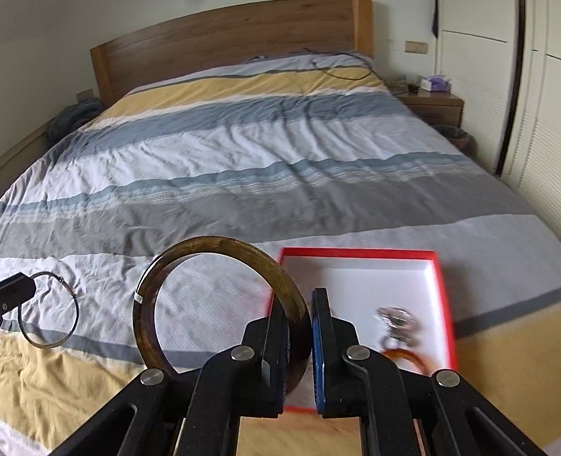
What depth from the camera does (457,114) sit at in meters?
1.403

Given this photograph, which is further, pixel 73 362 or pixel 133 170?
pixel 133 170

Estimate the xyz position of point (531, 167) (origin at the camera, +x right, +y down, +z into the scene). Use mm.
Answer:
(1110, -266, 918)

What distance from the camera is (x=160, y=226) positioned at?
0.521m

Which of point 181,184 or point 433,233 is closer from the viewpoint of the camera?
point 433,233

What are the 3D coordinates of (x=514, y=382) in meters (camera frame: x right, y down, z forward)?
(0.257, 0.177, 0.211)

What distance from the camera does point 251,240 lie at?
45.8cm

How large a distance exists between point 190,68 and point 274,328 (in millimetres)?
1873

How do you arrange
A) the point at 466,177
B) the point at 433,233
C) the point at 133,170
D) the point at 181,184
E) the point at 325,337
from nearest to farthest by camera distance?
the point at 325,337
the point at 433,233
the point at 466,177
the point at 181,184
the point at 133,170

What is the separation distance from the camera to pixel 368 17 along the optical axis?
1.341 metres

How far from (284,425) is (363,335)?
0.137m

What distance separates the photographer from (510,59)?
85.4cm

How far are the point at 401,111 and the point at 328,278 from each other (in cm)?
82.4

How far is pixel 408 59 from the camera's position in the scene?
61.58 inches

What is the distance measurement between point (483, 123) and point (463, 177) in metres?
1.089

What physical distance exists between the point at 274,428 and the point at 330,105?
3.407 feet

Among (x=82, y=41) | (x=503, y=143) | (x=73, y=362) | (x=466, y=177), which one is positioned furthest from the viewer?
(x=82, y=41)

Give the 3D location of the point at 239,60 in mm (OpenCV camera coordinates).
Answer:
(-263, -1002, 1543)

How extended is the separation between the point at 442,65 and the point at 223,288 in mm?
1964

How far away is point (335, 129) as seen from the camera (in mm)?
820

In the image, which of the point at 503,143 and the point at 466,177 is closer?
the point at 466,177

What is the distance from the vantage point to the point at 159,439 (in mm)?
52

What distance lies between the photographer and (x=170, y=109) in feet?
4.003
